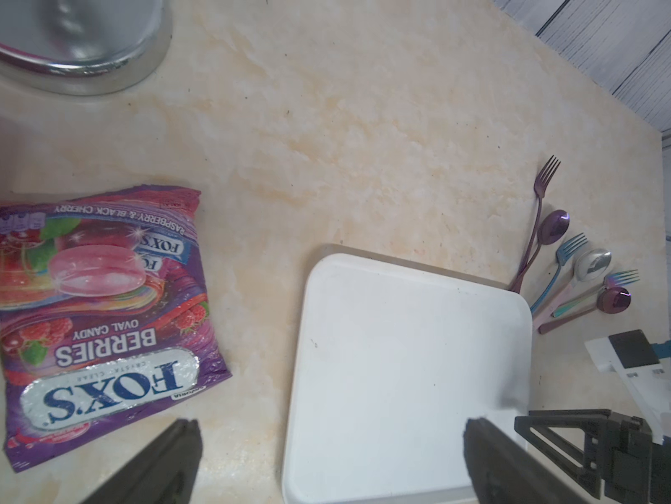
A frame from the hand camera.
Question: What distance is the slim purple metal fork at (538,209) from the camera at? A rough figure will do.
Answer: Maybe 43 cm.

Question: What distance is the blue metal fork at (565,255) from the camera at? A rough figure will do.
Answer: Maybe 44 cm.

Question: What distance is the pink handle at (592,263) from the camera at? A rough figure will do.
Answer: Maybe 45 cm.

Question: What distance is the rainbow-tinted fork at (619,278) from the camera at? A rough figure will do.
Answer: Maybe 50 cm.

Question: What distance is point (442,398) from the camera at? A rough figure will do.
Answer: Maybe 31 cm.

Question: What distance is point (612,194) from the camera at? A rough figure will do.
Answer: Maybe 53 cm.

